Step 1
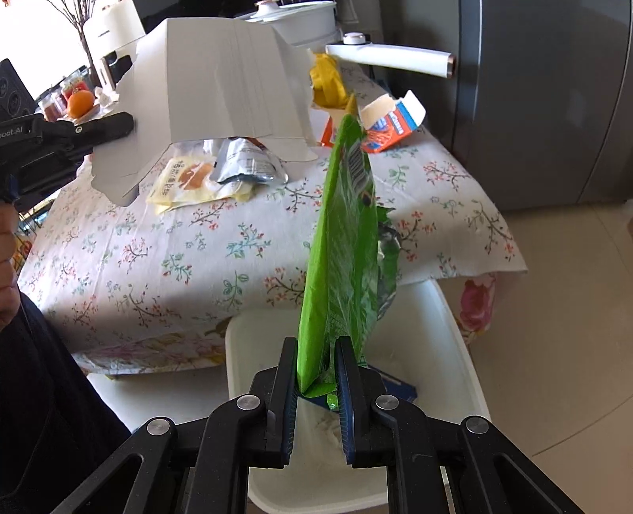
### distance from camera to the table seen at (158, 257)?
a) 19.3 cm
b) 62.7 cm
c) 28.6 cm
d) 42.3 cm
c) 28.6 cm

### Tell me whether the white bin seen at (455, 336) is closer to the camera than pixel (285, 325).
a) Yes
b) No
a) Yes

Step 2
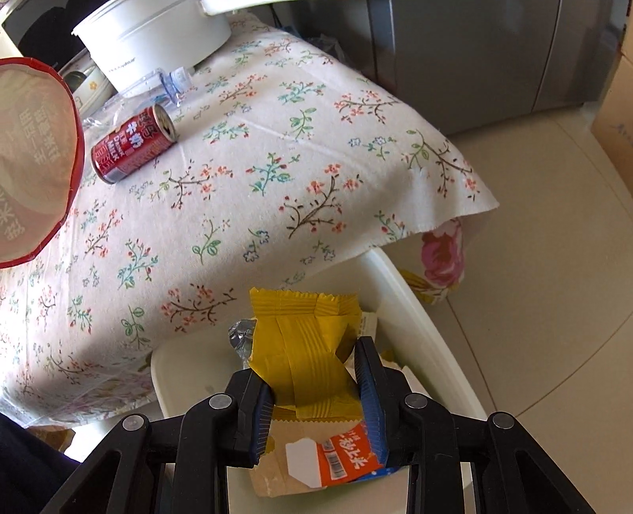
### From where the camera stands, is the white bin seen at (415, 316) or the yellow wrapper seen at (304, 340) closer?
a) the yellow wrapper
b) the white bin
a) the yellow wrapper

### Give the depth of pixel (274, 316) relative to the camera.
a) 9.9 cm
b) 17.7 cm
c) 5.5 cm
a) 9.9 cm

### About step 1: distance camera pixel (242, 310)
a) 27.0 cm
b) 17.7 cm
a) 27.0 cm

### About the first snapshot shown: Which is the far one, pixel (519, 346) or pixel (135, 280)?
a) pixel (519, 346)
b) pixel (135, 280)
a) pixel (519, 346)

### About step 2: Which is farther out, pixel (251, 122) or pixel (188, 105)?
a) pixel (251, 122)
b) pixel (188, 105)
b) pixel (188, 105)

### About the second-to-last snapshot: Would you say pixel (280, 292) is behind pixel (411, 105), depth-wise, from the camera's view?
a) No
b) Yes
a) No

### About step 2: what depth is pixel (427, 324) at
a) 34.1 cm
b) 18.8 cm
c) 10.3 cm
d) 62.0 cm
b) 18.8 cm

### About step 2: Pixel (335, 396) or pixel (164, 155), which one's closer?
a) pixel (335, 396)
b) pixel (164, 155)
a) pixel (335, 396)

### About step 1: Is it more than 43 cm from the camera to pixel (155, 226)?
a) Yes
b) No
b) No

